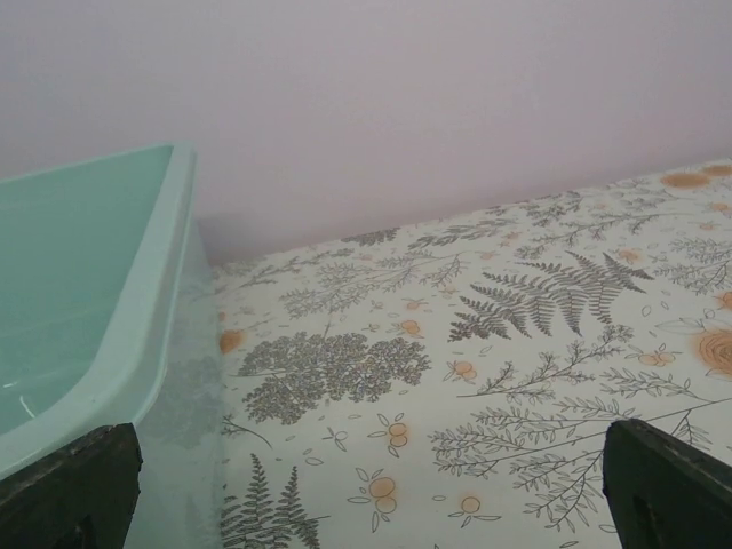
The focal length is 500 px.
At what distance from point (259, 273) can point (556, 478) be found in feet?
1.025

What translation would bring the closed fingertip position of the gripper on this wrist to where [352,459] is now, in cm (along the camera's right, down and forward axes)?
(-0.7, 6.2, 16.3)

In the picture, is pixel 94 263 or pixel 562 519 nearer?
pixel 562 519

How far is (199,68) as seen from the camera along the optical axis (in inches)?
16.30

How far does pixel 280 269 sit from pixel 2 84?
0.904ft

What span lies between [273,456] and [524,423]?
0.135 meters

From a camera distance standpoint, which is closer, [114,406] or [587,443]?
[114,406]

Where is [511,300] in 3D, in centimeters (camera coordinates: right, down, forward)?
(10.4, 1.8, 35.7)

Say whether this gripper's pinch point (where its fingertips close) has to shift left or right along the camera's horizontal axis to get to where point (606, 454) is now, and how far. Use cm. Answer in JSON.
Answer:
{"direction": "right", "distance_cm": 4.6}

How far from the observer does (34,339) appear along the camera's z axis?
0.345 metres

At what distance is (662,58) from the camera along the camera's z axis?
46.4cm

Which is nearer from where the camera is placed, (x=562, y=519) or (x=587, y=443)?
(x=562, y=519)

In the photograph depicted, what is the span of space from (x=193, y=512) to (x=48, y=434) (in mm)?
111

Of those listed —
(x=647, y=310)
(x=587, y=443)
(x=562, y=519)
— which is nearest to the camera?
(x=562, y=519)

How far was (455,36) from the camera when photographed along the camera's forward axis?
1.408 ft

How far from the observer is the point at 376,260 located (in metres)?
0.446

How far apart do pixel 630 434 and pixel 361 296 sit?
0.314m

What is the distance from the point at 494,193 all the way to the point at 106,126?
371 mm

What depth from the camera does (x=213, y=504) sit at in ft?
0.736

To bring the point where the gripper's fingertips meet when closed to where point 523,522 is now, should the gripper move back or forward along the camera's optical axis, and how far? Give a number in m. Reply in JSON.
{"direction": "forward", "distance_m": 0.119}

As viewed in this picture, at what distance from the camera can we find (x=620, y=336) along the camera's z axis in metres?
0.305

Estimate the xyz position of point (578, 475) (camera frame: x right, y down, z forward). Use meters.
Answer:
(0.098, 0.093, 0.229)

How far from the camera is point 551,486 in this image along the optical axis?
0.226m

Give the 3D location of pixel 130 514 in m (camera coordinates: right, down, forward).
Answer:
(-0.045, 0.046, 0.093)

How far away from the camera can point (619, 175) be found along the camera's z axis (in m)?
0.520

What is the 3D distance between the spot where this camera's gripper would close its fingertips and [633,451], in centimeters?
4.7

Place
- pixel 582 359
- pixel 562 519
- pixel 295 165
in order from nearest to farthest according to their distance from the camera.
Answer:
pixel 562 519 → pixel 582 359 → pixel 295 165
